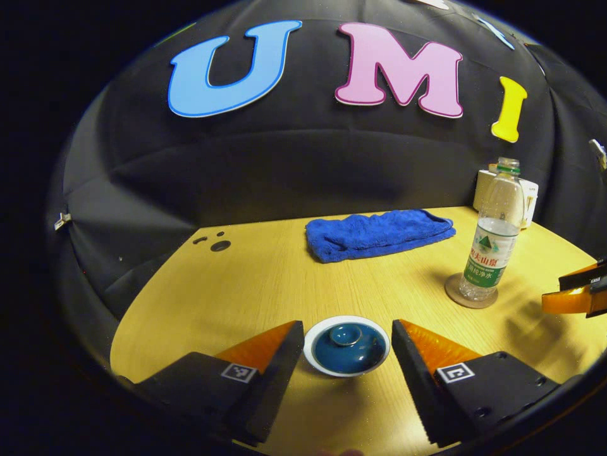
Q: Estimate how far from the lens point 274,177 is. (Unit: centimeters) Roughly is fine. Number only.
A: 47
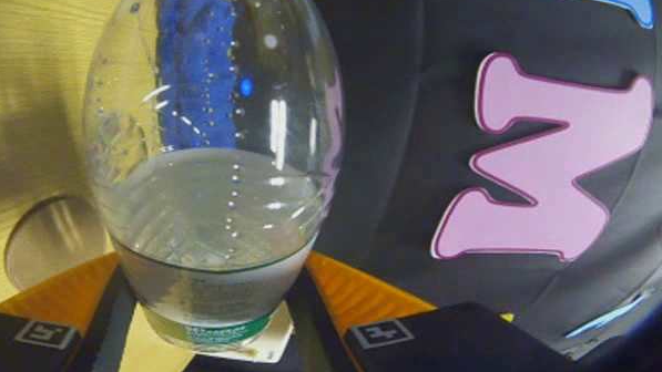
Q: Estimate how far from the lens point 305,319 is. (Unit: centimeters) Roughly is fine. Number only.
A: 11
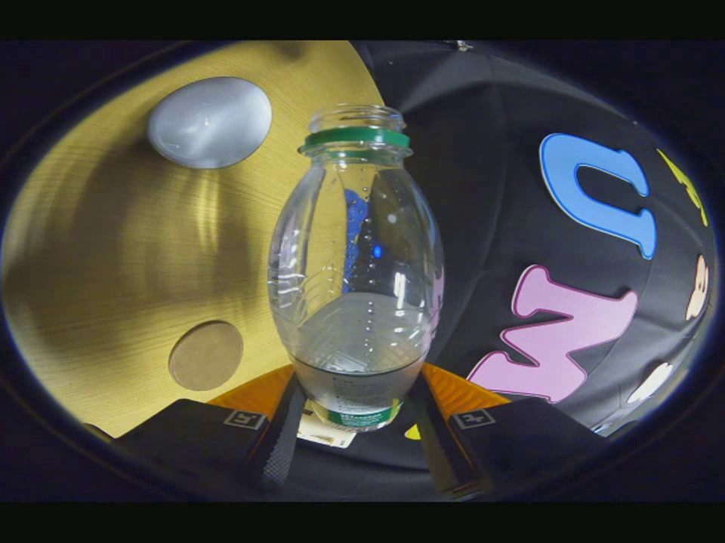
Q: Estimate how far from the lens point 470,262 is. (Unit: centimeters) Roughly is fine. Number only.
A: 42
